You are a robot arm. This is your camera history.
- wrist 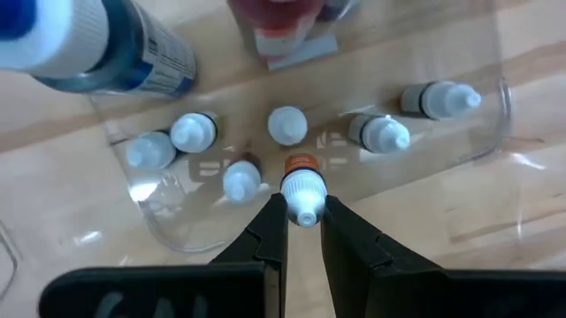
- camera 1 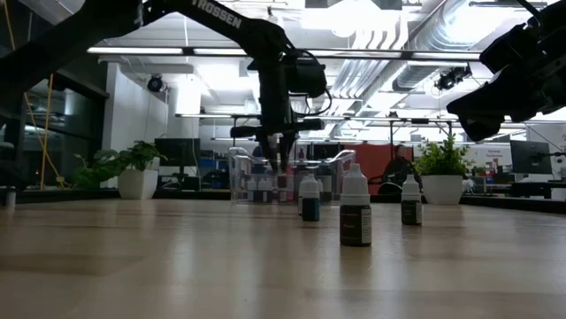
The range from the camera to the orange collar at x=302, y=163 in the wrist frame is 118 mm.
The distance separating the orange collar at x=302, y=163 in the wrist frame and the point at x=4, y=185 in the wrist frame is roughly 174 mm.
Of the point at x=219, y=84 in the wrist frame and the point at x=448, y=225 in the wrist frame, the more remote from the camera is the point at x=448, y=225 in the wrist frame.
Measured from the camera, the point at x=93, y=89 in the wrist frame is 86 mm away.
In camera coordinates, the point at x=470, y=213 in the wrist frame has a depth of 182 mm.
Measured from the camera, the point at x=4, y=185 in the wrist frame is 163 mm away.
